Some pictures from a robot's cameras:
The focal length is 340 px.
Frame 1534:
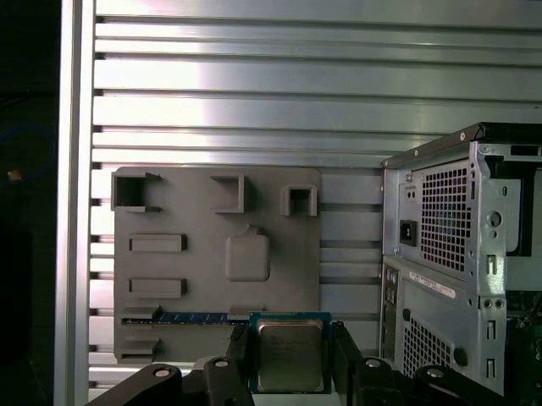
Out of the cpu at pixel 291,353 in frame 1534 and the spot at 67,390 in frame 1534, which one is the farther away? spot at 67,390 in frame 1534
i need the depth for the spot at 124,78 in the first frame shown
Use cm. 36.2
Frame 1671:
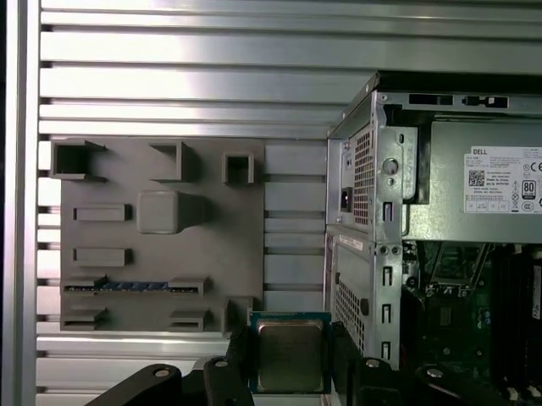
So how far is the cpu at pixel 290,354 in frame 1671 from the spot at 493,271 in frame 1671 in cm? 30.5
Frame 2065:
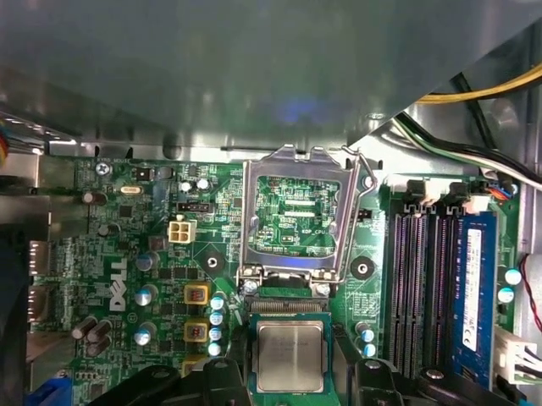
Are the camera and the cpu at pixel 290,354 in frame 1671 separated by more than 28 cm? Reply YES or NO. NO
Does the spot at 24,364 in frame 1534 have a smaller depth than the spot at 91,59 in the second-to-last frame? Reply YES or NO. NO
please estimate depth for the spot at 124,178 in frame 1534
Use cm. 32.9
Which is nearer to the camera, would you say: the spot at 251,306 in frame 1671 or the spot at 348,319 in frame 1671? spot at 348,319 in frame 1671
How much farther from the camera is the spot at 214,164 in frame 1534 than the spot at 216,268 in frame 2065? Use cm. 19.7
